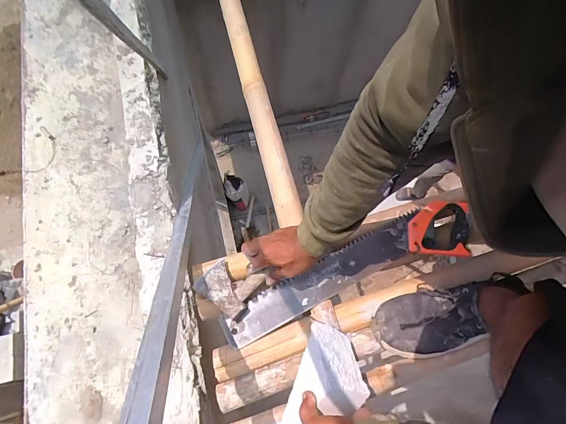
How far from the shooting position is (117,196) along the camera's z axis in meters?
1.472

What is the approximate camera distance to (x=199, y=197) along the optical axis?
2253 millimetres

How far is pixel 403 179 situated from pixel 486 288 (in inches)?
11.83

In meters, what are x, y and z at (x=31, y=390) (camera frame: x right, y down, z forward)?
(-0.877, 0.625, 1.218)

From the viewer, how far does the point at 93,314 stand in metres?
1.307

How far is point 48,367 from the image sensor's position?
1247 millimetres

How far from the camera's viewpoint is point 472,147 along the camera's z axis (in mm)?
213

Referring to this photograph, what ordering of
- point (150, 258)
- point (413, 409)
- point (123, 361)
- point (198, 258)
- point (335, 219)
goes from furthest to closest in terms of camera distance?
point (198, 258)
point (123, 361)
point (413, 409)
point (150, 258)
point (335, 219)

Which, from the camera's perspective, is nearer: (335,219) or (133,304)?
(335,219)

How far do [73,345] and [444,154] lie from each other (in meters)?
1.400

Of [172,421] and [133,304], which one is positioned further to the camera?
[133,304]

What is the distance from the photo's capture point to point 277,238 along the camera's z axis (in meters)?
0.616

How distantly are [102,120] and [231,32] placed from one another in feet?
2.959

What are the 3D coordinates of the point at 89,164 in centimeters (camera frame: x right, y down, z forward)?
(-83.3, -20.2, 150.3)

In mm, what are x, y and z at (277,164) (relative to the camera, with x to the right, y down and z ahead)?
(-11, -114, 836)

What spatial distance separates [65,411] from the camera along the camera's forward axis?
1.189 metres

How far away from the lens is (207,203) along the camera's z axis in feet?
7.635

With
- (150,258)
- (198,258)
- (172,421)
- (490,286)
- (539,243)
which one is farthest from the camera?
(198,258)

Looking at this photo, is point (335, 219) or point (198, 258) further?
point (198, 258)

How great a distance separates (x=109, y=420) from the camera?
1.187 meters

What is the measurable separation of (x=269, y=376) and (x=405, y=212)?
428 millimetres

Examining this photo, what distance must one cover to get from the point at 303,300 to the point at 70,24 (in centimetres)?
193.8

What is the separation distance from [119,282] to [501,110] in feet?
4.678
